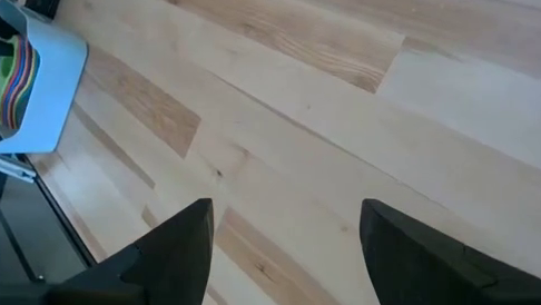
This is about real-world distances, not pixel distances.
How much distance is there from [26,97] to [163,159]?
252 mm

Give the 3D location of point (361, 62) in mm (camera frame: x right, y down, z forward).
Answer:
(66, -65, 265)

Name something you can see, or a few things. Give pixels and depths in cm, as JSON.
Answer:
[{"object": "basket", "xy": [45, 78], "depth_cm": 46.5}]

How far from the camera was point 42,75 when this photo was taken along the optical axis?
46.0 centimetres

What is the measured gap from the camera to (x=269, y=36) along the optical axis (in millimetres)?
315

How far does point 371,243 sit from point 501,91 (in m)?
0.170

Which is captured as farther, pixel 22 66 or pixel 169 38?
pixel 22 66

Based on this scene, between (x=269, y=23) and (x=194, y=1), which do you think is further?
(x=194, y=1)

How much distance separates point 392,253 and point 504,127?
0.169 m

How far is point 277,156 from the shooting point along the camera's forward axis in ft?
0.982

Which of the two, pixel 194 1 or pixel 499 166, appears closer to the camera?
pixel 499 166

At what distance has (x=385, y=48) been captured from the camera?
25.6cm

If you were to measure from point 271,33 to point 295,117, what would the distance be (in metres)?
0.080

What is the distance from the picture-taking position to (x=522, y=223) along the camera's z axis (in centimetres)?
20.4

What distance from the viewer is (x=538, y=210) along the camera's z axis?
0.201 meters

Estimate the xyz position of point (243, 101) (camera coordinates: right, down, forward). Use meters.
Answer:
(-0.025, -0.046, 0.326)

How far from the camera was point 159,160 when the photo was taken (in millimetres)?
386

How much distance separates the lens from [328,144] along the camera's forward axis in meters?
0.274
